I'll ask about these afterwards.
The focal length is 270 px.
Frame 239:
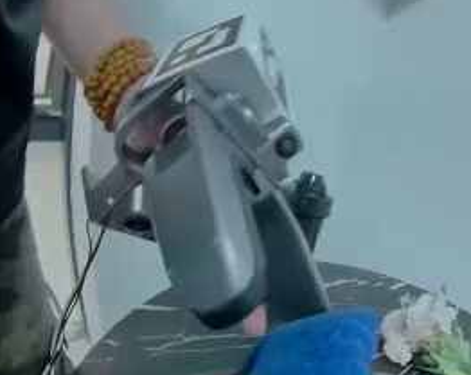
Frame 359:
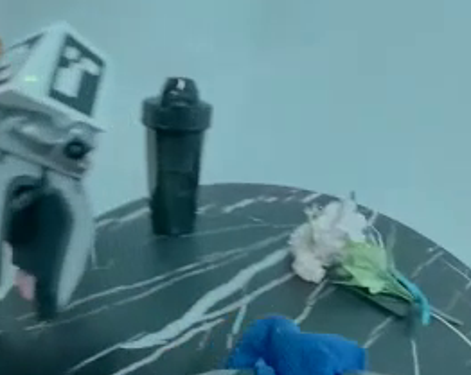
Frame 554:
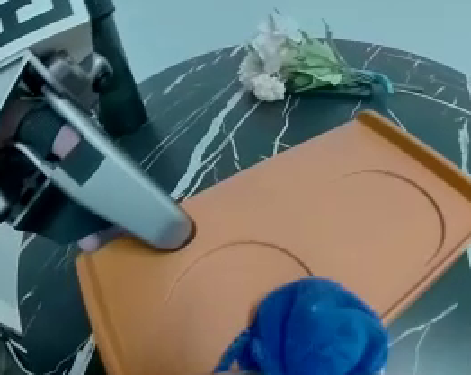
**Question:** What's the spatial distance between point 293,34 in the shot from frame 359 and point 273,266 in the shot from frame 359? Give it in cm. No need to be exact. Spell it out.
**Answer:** Ninety centimetres

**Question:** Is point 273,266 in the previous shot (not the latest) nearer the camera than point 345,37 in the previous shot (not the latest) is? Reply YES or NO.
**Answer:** YES

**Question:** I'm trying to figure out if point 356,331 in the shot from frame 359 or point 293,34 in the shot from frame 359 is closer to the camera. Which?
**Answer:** Point 356,331 in the shot from frame 359

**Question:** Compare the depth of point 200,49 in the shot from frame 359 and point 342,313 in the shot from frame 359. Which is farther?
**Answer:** Point 200,49 in the shot from frame 359

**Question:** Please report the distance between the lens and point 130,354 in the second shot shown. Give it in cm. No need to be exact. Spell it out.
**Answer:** Twenty-three centimetres

